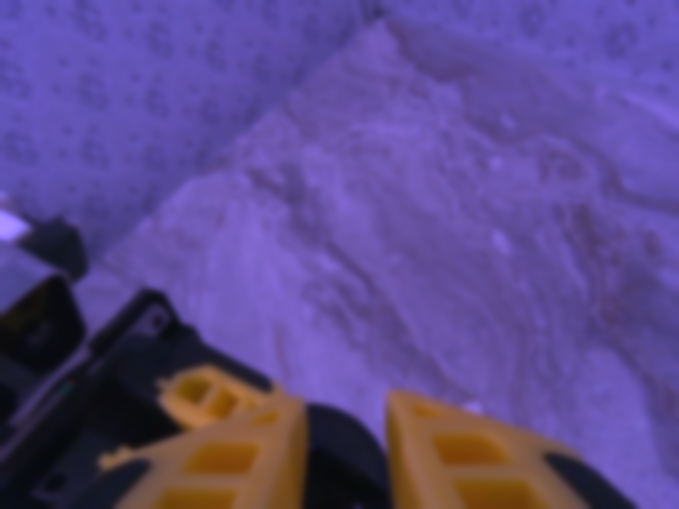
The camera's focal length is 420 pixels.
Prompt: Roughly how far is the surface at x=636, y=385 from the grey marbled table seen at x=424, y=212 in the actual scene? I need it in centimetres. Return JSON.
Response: {"answer_cm": 26}

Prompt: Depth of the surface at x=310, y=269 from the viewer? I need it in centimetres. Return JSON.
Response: {"answer_cm": 50}

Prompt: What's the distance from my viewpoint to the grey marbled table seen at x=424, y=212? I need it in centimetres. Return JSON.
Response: {"answer_cm": 49}

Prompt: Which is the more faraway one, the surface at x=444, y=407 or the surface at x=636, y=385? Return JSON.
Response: {"answer": "surface at x=636, y=385"}

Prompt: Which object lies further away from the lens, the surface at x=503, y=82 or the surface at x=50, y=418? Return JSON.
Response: {"answer": "surface at x=503, y=82"}

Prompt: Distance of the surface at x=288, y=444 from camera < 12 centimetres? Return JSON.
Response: {"answer": true}

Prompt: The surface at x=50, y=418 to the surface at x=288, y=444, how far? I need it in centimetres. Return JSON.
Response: {"answer_cm": 11}

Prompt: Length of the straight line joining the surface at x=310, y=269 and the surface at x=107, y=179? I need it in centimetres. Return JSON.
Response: {"answer_cm": 37}

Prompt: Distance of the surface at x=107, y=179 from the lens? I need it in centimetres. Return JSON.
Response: {"answer_cm": 62}

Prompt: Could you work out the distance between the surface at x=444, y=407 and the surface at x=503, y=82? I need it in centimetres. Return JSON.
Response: {"answer_cm": 58}

